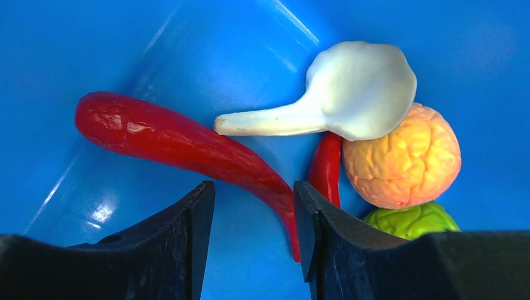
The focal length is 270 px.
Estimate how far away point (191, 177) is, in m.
0.16
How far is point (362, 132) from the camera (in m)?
0.14
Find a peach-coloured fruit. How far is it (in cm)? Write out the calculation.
Location: (403, 156)
Edge pixels: (355, 188), (454, 135)
Apparent size = √((454 - 355)² + (188 - 135)²) = 112 px
Actual size ≈ 6.1 cm
Distance from the camera = focal length · actual size / apparent size = 270 · 6.1 / 112 = 14.7 cm
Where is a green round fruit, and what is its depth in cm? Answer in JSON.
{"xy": [413, 220], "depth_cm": 16.8}
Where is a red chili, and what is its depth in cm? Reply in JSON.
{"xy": [181, 144], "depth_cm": 12.8}
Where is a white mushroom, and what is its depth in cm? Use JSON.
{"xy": [350, 93], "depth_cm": 14.6}
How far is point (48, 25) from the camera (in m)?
0.12
